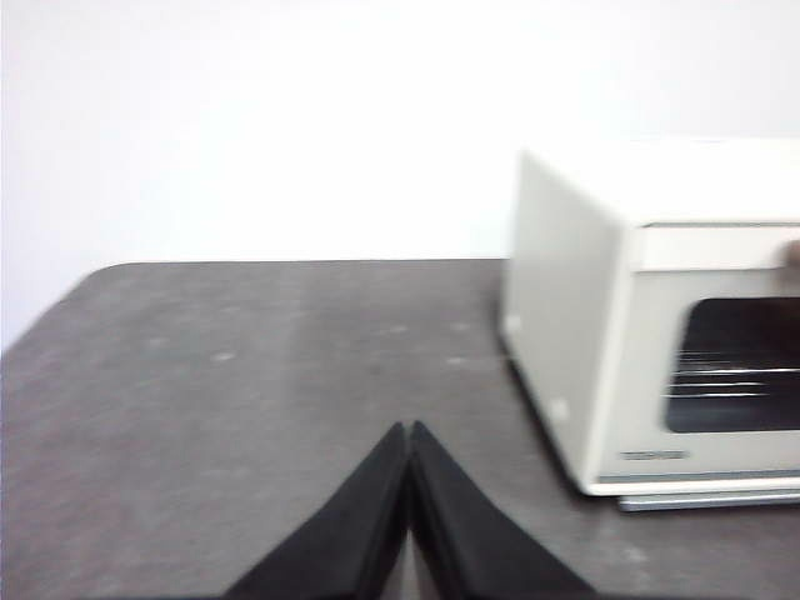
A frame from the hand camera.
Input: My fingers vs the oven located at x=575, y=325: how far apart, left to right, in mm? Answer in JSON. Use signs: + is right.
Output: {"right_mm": 100}
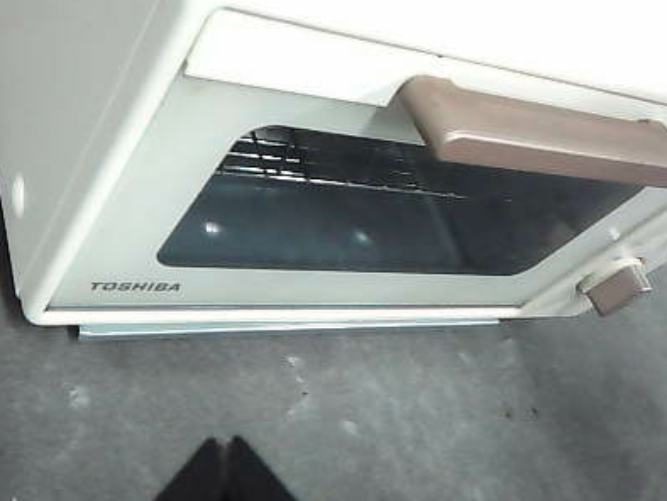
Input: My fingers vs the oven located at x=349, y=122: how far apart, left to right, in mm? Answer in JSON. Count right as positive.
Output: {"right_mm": 40}
